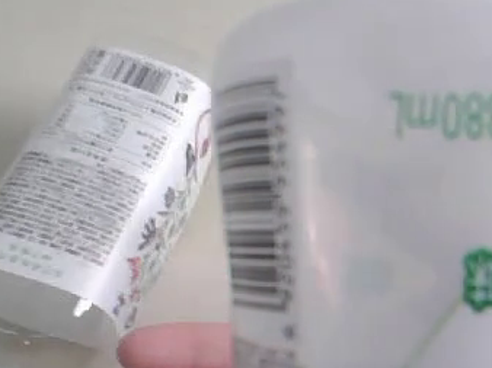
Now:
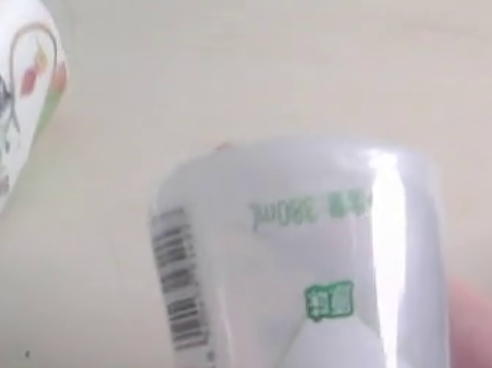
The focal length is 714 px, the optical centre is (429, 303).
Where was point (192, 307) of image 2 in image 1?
moved
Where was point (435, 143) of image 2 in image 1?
out of view
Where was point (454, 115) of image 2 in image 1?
out of view
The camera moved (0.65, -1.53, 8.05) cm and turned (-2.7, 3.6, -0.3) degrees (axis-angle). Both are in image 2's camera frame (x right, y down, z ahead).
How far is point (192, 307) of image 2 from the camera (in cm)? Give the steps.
Match in image 1: it moved, so can't triangulate
Depth ≈ 12.0 cm
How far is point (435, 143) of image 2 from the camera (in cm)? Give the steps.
Match in image 1: out of view, so can't triangulate
Depth ≈ 32.2 cm
